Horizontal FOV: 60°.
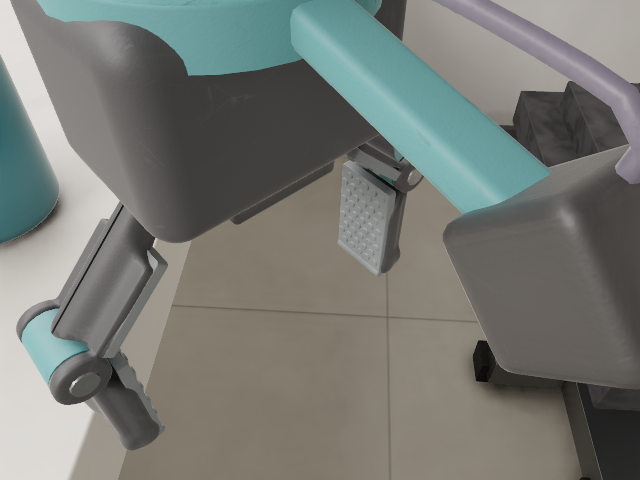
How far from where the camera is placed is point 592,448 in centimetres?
92.9

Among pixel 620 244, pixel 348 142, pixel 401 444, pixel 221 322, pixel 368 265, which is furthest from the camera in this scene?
pixel 221 322

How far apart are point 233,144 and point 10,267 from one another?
0.236 meters

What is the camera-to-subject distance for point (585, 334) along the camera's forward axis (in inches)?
2.48

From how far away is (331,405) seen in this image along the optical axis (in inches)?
42.78

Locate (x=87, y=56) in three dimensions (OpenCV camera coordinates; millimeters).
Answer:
(-38, -30, 91)

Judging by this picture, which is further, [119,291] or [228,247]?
[228,247]

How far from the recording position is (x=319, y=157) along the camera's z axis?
0.131 meters

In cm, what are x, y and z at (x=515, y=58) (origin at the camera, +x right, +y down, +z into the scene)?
(52.1, -48.3, 148.9)

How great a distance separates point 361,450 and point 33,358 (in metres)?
0.964

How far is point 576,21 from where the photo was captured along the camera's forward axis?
140.6cm

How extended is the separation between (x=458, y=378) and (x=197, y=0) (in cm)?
112.6

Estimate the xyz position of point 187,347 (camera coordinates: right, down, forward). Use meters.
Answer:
(-0.279, 0.226, 1.177)

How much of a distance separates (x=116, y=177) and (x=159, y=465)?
101.9cm

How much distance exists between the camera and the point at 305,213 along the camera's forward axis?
1.451 metres

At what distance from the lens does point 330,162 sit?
0.468ft

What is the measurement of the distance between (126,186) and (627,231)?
0.088m

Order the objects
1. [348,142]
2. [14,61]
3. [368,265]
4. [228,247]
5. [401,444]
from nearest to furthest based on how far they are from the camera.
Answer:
[348,142], [368,265], [14,61], [401,444], [228,247]

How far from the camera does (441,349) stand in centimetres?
117.1

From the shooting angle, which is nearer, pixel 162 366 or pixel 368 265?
pixel 368 265

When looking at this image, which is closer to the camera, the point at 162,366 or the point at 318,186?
the point at 162,366

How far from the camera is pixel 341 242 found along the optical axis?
9.18 inches

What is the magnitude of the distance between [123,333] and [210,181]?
5.4 centimetres
